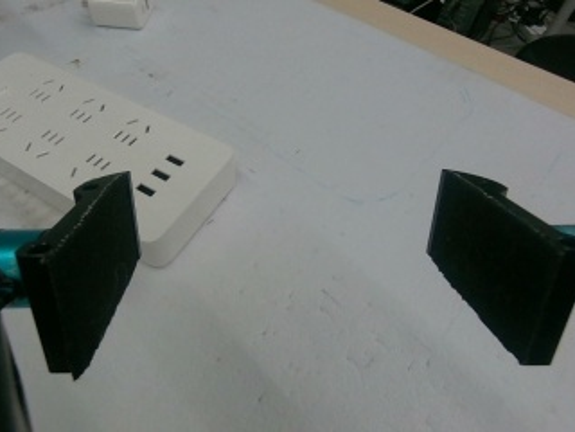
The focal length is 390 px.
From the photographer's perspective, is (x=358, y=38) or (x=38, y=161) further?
(x=358, y=38)

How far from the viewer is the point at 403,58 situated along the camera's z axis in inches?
14.75

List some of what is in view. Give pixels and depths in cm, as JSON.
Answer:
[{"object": "strip", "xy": [70, 135], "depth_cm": 24.7}]

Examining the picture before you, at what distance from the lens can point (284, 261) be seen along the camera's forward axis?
238mm

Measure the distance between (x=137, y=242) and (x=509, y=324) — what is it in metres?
0.096

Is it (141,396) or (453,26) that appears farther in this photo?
(453,26)

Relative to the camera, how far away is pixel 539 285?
8.0 centimetres

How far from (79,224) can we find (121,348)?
0.481 ft

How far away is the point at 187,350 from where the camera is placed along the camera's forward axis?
0.203 m

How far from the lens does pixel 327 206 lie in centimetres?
26.5

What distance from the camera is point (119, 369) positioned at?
193mm

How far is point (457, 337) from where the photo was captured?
0.220 metres

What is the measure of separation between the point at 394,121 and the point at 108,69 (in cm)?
25.3

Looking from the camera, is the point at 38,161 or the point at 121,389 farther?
the point at 38,161

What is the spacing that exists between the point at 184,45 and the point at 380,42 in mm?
190

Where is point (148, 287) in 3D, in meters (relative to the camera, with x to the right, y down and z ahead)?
(-0.081, 0.041, 0.221)

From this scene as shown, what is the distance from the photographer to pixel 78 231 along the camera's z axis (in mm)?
77

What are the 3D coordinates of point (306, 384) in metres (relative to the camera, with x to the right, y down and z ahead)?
(0.009, 0.085, 0.198)
